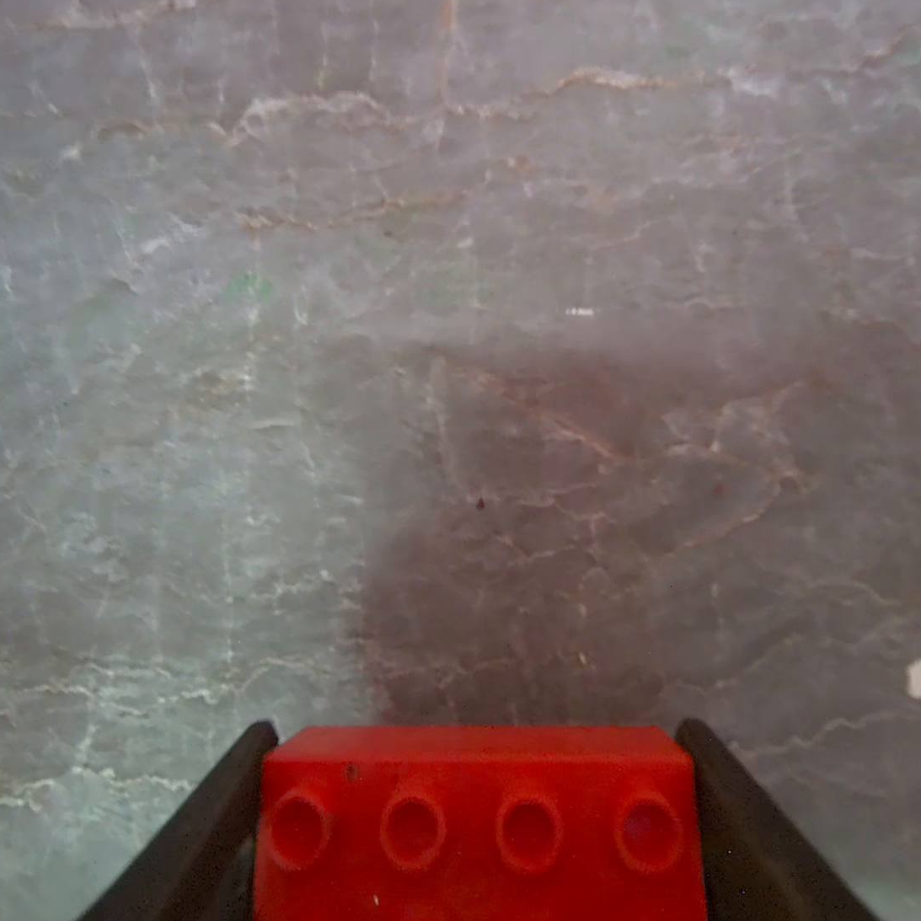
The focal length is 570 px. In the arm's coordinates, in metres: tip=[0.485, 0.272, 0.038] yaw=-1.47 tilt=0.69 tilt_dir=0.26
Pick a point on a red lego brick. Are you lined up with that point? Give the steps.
Red lego brick: at (435, 838)
Where the gripper would land if lowered vertically: (482, 760)
Error right in the picture ≈ -0.003 m
Error up in the picture ≈ -0.002 m
Picture right, in the arm's axes = (cos(yaw), sin(yaw)) = (cos(-1.47), sin(-1.47)) = (0.101, -0.995)
Picture up, in the arm's axes = (-sin(yaw), cos(yaw)) = (0.995, 0.101)
Move = error right × picture right + error up × picture up = -0.003 × (0.101, -0.995) + (-0.002) × (0.995, 0.101) = (-0.002, 0.003) m
Goal = tip + move = (0.485, 0.272) + (-0.002, 0.003) = (0.483, 0.275) m
Length of the move = √((-0.002)² + 0.003²) = 0.004 m
Lined up (within 0.02 m)? 0.004 < 0.02, so yes
